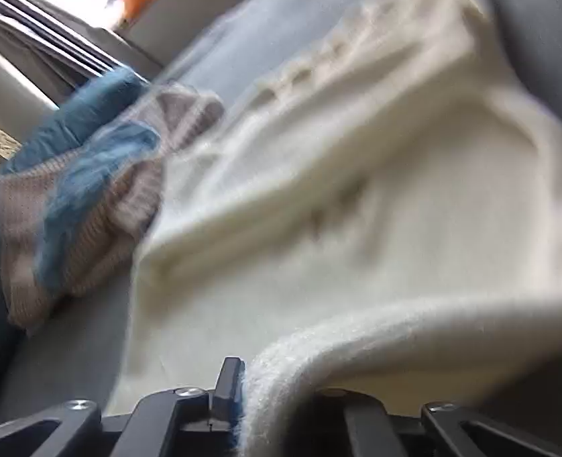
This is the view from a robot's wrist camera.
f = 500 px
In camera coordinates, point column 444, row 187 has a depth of 29 cm.
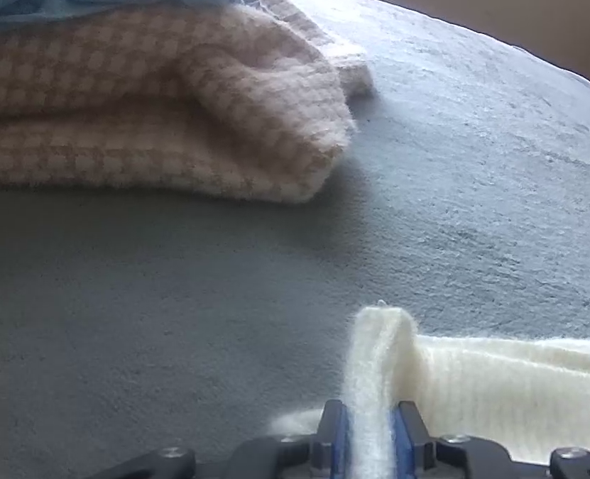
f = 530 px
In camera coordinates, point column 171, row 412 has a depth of 16 cm.
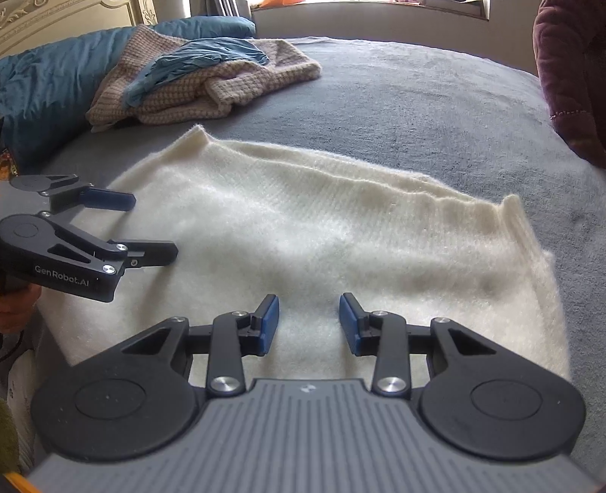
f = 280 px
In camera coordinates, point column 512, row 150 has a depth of 27 cm.
